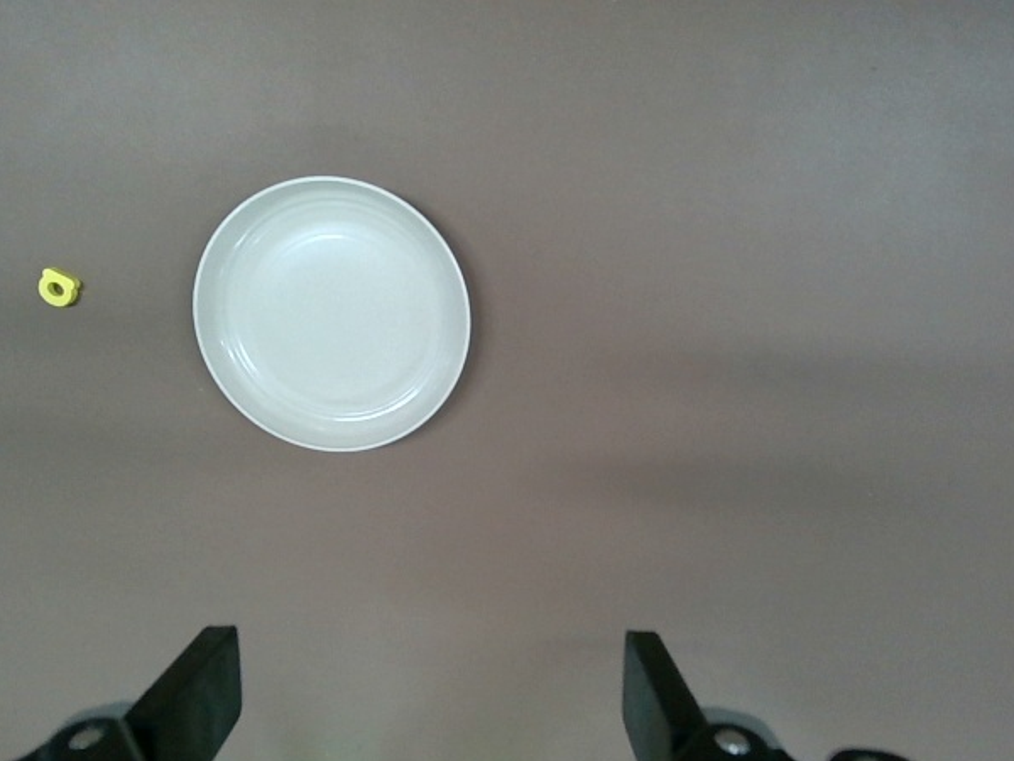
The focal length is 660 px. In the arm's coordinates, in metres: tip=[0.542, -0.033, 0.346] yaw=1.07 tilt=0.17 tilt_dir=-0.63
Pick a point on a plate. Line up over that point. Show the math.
Plate: at (332, 303)
Going straight down, the gripper lands at: (471, 357)
Gap right in the picture ≈ -0.103 m
Gap up in the picture ≈ 0.042 m
Picture right, in the arm's axes = (cos(yaw), sin(yaw)) = (cos(1.07), sin(1.07)) = (0.480, 0.877)
Picture up, in the arm's axes = (-sin(yaw), cos(yaw)) = (-0.877, 0.480)
Move = gap right × picture right + gap up × picture up = -0.103 × (0.480, 0.877) + 0.042 × (-0.877, 0.480) = (-0.086, -0.070) m
New position = tip + move = (0.542, -0.033) + (-0.086, -0.070) = (0.456, -0.103) m
Distance to move = √((-0.086)² + (-0.070)²) = 0.111 m
Lined up before the move (within 0.02 m)? 0.111 ≥ 0.02, so no
